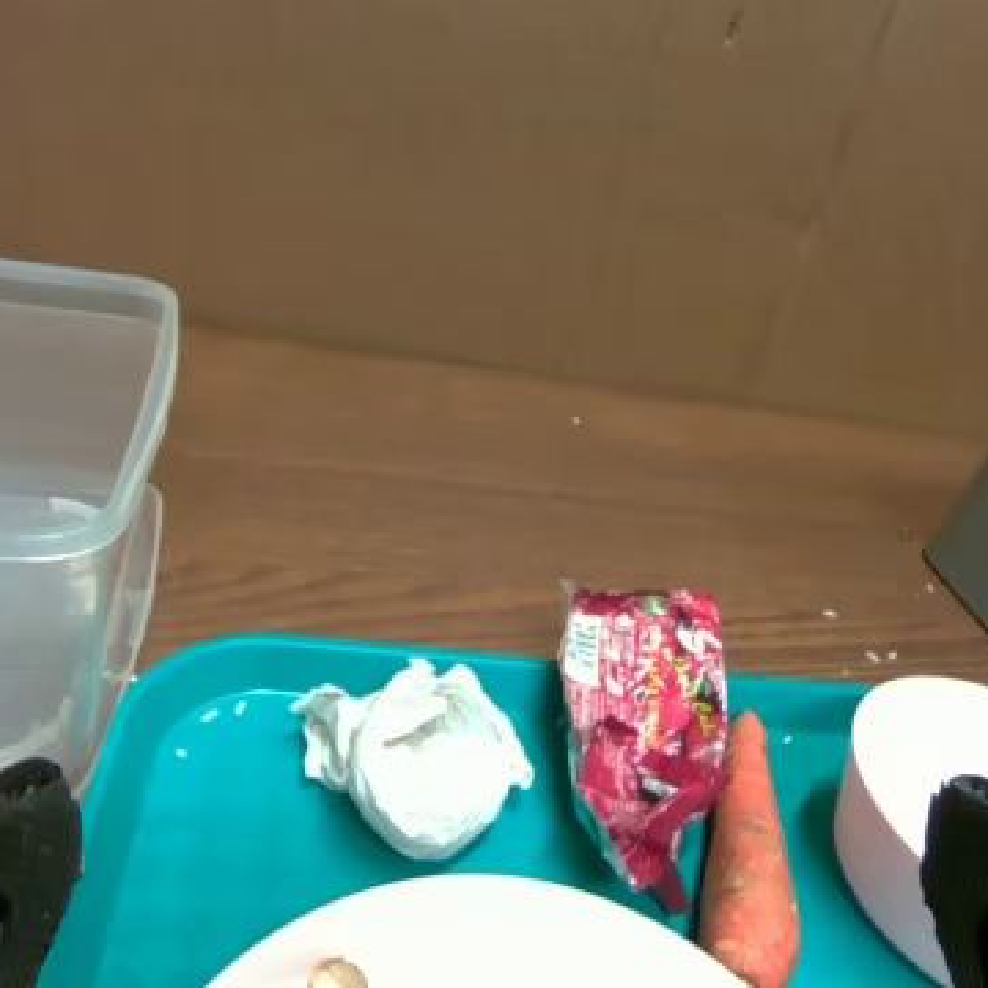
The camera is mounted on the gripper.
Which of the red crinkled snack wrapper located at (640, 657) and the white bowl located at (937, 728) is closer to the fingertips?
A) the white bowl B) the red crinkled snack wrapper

B

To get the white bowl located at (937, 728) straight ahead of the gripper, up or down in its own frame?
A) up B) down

B

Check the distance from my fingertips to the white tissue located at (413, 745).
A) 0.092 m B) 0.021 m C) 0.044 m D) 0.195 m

D

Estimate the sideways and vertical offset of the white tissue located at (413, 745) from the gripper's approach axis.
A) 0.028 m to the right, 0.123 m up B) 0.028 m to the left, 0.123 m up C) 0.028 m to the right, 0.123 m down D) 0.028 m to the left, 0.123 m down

D

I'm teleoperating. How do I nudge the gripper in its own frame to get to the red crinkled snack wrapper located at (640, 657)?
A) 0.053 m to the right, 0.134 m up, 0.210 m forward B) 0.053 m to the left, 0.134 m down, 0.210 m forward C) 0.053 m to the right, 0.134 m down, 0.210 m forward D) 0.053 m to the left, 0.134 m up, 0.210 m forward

C

